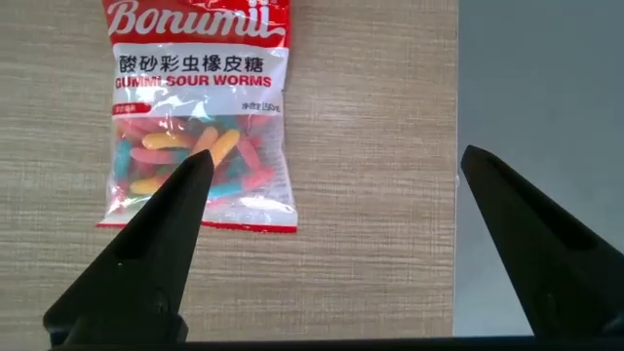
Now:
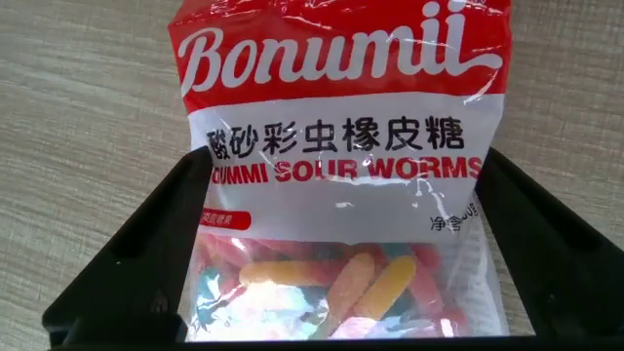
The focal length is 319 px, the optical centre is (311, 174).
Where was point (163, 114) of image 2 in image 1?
[69, 71]
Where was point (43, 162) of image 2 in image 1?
out of view
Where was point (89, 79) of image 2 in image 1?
[6, 56]
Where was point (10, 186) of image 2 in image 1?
out of view
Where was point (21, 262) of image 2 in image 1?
out of view
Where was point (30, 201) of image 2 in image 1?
out of view
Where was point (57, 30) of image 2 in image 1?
out of view
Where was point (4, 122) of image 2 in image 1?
out of view
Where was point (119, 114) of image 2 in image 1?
[36, 76]
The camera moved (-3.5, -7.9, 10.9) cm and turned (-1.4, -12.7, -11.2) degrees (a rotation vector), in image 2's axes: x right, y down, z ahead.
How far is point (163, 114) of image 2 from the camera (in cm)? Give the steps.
Match in image 1: (69, 71)
Lens distortion: small
Corrected for the turn = (69, 71) rotated by (1.4, 12.7, 11.2) degrees = (185, 41)
Shift in y = 41 - 114 = -73 px
Pixels from centre = 41 - 174 = -133 px
Depth = (focal length * move down - pixels from centre * move ahead) / shift = (319 * (-7.9) - (-133) * 10.9) / (-73) = (-2520.1 - (-1449.7)) / (-73) = -1070.4 / (-73) = 14.7 cm
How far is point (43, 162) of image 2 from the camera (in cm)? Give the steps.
Match in image 1: out of view, so can't triangulate
Estimated depth: about 15.7 cm
